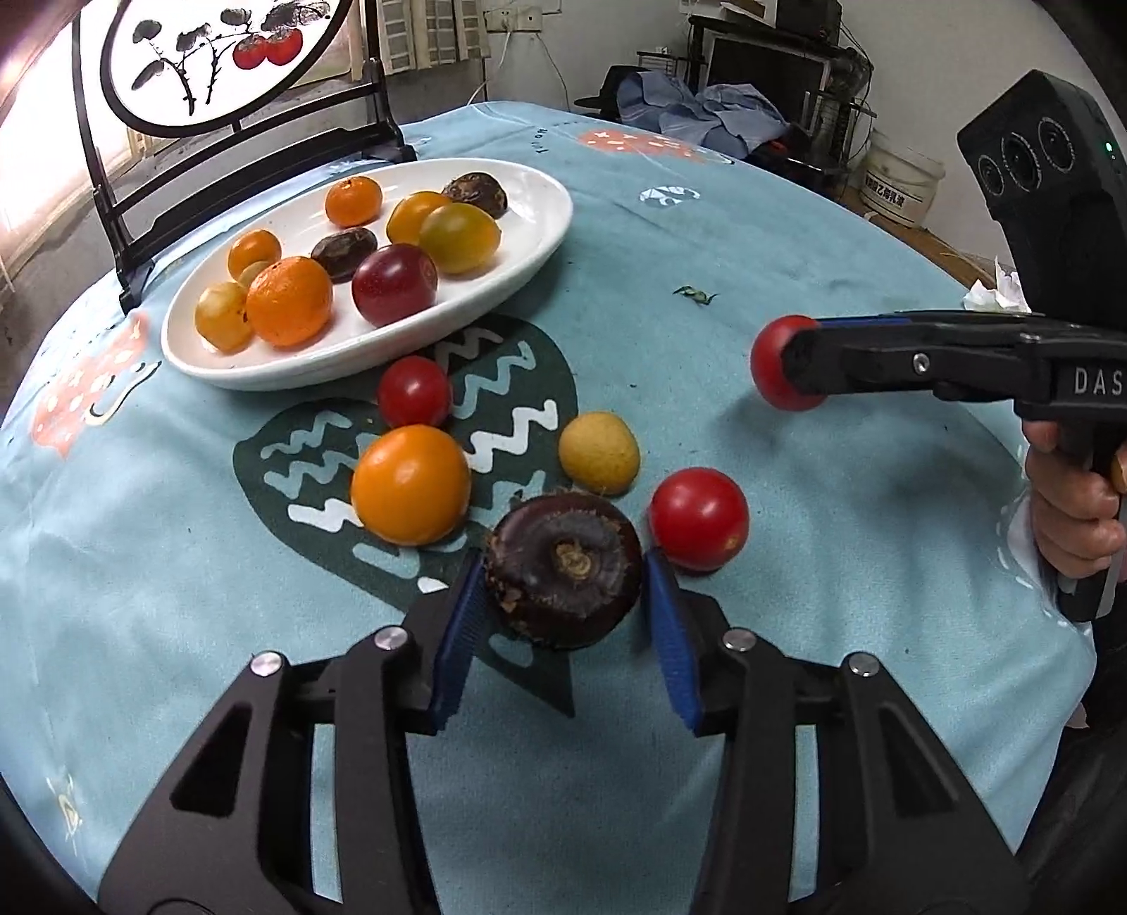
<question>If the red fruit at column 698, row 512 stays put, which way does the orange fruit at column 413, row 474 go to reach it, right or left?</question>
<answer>right</answer>
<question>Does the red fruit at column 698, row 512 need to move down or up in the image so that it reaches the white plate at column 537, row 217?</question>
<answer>up</answer>
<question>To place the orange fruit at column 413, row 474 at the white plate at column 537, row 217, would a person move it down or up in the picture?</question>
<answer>up</answer>
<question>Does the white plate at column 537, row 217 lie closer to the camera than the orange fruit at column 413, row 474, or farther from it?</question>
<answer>farther</answer>
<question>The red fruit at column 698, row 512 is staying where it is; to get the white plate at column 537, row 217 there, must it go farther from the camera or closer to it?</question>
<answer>closer</answer>
